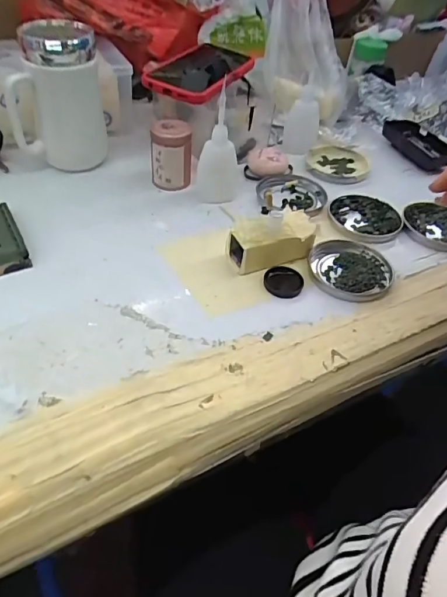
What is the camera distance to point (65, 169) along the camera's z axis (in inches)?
21.18

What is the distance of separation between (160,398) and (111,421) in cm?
3.6

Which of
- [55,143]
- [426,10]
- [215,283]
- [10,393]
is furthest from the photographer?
[426,10]

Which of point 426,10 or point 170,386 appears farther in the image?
point 426,10

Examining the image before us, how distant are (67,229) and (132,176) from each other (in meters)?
0.13

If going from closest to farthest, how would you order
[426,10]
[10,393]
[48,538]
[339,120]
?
[48,538] → [10,393] → [339,120] → [426,10]

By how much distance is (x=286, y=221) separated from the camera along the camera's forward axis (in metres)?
0.43

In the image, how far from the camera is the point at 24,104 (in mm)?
491

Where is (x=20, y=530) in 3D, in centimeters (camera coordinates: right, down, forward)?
(-11.6, 13.2, 26.0)

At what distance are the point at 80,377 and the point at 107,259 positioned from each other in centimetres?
13.4

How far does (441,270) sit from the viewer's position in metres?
0.45

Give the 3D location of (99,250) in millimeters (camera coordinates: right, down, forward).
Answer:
(-117, -45, 431)

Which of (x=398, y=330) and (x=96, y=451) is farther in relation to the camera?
(x=398, y=330)

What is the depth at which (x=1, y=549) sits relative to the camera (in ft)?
0.84

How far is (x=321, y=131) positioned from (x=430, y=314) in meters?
0.33

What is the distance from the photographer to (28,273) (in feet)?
1.33

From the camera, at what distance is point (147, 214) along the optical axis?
19.25 inches

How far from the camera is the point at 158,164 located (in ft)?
1.65

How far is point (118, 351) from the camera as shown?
1.152ft

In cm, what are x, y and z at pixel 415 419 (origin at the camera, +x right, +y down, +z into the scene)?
(23.0, 14.4, 54.5)

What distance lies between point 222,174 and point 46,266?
0.21 metres

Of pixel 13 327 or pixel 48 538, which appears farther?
pixel 13 327

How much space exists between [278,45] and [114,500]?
25.25 inches
